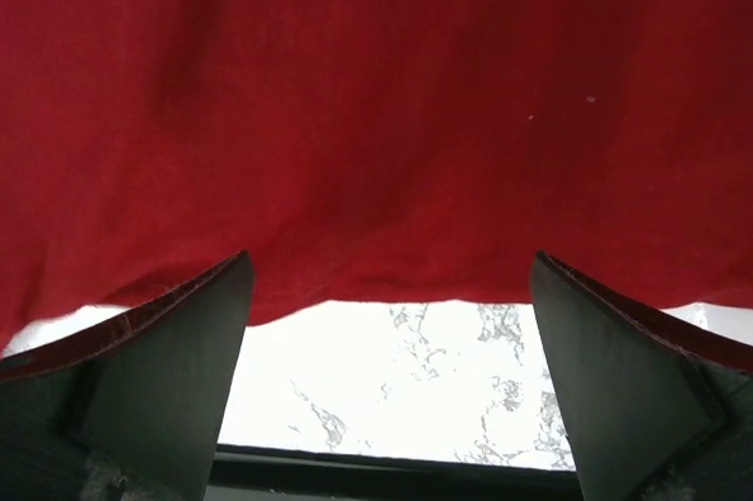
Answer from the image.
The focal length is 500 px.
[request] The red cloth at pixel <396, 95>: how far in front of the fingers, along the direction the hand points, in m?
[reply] 0.046 meters.
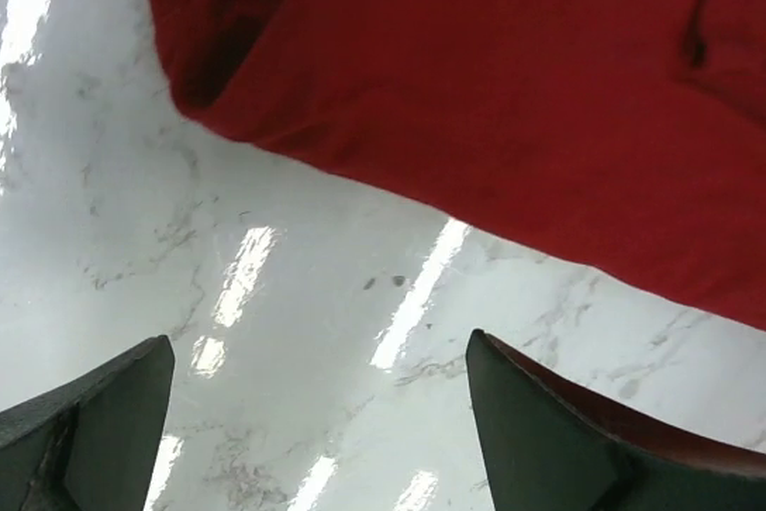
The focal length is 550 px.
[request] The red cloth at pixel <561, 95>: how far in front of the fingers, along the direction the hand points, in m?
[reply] 0.091 meters.
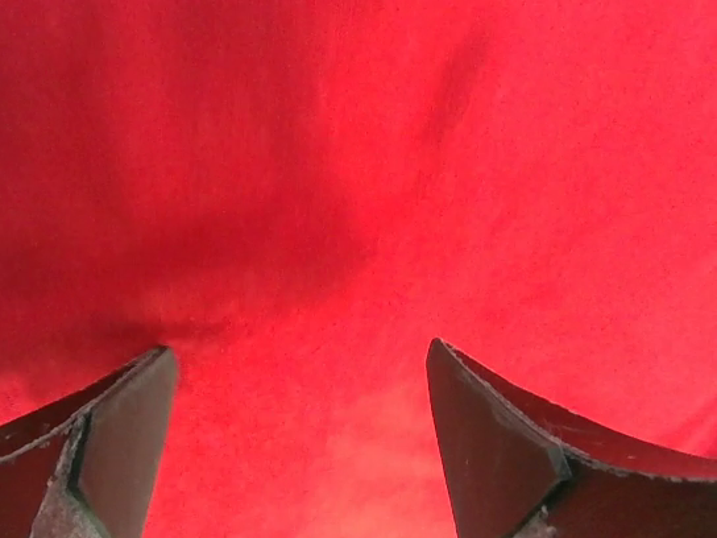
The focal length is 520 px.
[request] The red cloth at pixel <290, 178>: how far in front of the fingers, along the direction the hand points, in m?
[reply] 0.028 meters.
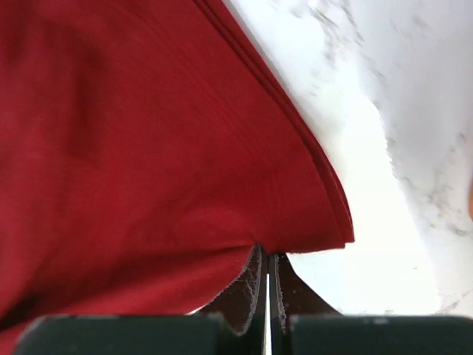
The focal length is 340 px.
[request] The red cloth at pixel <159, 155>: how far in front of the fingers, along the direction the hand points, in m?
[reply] 0.050 meters.
